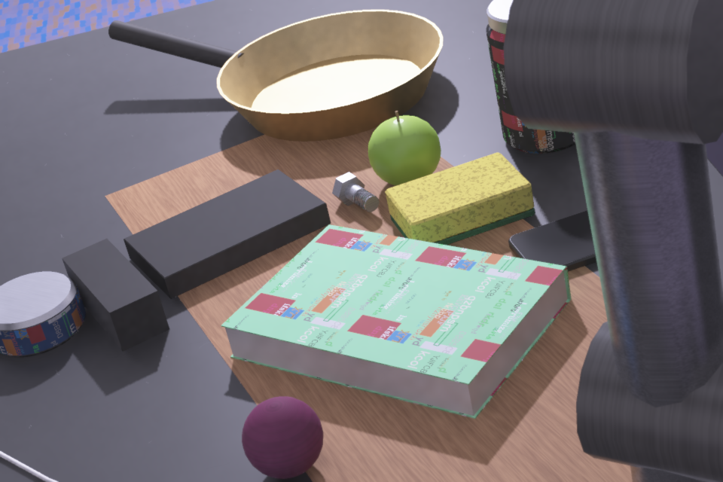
What is the depth value of the box located at (226, 233)?
Maybe 1.27 m.
What is the depth value of the spot at (514, 295)?
Maybe 1.09 m.
What is the depth value of the bolt located at (354, 193)?
Maybe 1.30 m.
